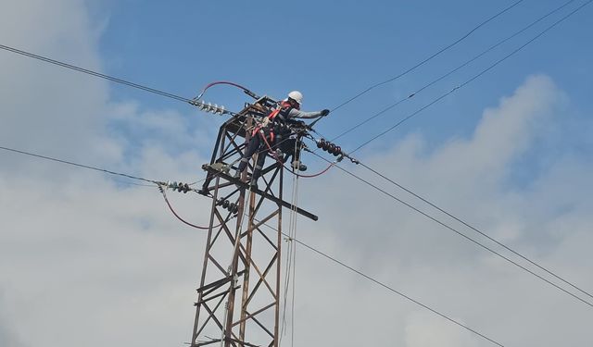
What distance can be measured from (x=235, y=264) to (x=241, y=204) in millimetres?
1576

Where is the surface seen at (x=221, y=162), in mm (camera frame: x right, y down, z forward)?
(-1931, -288, 22344)

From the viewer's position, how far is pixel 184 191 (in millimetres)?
22594

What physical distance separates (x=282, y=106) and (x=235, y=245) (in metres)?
3.81

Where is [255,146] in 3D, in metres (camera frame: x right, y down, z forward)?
(-1.04, -0.68, 21.84)

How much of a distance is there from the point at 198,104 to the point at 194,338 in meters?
5.81

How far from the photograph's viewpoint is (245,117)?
73.9 ft

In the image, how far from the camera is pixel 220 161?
22312 mm

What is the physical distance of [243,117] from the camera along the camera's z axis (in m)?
22.7

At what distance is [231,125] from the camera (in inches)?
890

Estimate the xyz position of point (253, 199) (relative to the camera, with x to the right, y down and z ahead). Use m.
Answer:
(-1.09, 0.65, 21.75)

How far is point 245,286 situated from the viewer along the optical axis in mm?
20625

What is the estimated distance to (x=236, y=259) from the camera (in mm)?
20469

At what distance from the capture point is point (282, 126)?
71.8 ft

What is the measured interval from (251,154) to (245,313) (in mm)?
4081

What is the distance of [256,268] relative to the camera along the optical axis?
68.5 ft

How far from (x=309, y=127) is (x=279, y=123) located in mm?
761
